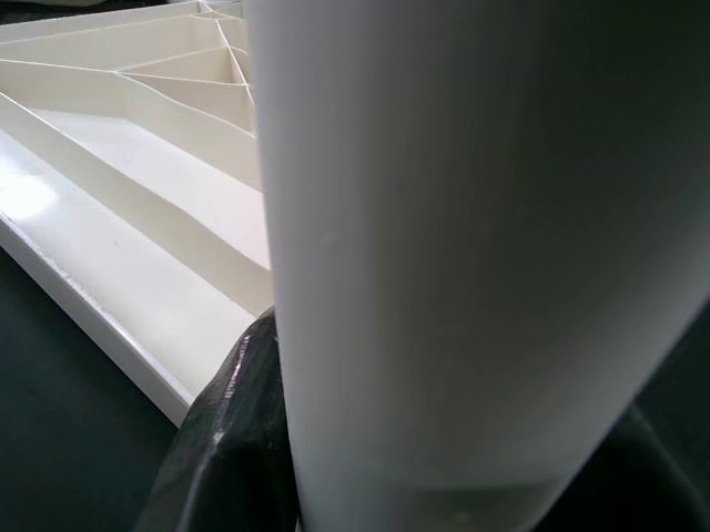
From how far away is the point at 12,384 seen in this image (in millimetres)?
159

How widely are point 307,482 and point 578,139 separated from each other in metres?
0.053

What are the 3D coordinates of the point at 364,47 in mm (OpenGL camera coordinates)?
(1, 21, -43)

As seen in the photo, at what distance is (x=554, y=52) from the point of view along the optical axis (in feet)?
0.129

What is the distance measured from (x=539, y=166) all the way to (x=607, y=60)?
0.011m

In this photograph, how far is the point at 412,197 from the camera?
0.047 meters

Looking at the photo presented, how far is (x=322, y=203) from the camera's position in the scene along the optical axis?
0.174 feet

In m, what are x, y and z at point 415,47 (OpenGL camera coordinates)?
(0.006, 0.020, -0.041)

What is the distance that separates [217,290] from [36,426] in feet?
0.249

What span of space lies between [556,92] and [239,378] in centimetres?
5.2

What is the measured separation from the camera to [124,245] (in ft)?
0.652

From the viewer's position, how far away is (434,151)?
0.044m

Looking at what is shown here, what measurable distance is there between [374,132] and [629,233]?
0.029m

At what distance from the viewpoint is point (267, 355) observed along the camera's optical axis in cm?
6.5

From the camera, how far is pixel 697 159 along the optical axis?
0.044 metres

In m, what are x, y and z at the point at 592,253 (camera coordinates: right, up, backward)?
(0.026, 0.001, -0.047)

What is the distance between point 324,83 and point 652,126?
0.107 feet

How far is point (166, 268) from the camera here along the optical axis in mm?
191
